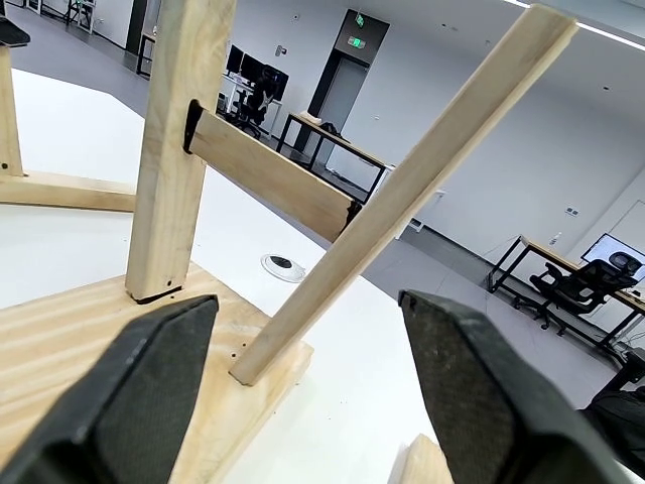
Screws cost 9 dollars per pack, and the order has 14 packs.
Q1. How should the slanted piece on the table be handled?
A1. Grip it gently and don't force it.

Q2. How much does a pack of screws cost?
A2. 9 dollars

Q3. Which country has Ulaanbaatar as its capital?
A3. Mongolia

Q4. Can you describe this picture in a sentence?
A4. A gripper's two dark fingers are in front of a partly built wooden frame on a white table, with office desks and chairs in the background.

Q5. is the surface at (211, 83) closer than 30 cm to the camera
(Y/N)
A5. Y.

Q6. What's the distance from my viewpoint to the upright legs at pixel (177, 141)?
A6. It's about 17.1 cm away.

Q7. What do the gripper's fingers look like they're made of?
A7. They look like dark rubber or plastic with a textured surface.

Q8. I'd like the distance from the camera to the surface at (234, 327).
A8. Roughly 21.0 cm.

